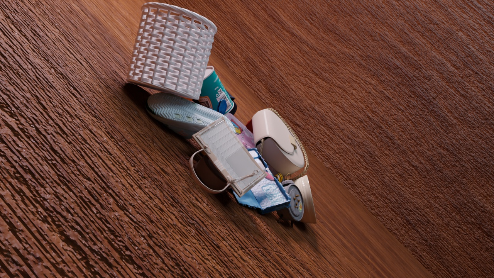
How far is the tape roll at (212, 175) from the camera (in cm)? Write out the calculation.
Opposite edges: (199, 159), (222, 189)
Actual span parallel to the image plane ≈ 8.8 cm
Span in the image = √((222 - 199)² + (189 - 159)²) = 38 px
Focal length ≈ 350 px
Distance from the camera = focal length · actual span / span in the image = 350 · 8.8 / 38 = 81.1 cm
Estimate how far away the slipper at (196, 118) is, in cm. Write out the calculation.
Opposite edges: (148, 97), (234, 131)
Actual span parallel to the image plane ≈ 23.4 cm
Span in the image = √((234 - 148)² + (131 - 97)²) = 92 px
Distance from the camera = focal length · actual span / span in the image = 350 · 23.4 / 92 = 89.0 cm
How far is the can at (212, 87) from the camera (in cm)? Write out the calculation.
Opposite edges: (200, 92), (236, 107)
Actual span parallel to the image plane ≈ 12.9 cm
Span in the image = √((236 - 200)² + (107 - 92)²) = 39 px
Distance from the camera = focal length · actual span / span in the image = 350 · 12.9 / 39 = 115.8 cm
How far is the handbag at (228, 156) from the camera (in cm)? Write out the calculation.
Opposite edges: (196, 132), (243, 194)
Actual span parallel to the image plane ≈ 16.8 cm
Span in the image = √((243 - 196)² + (194 - 132)²) = 78 px
Distance from the camera = focal length · actual span / span in the image = 350 · 16.8 / 78 = 75.4 cm
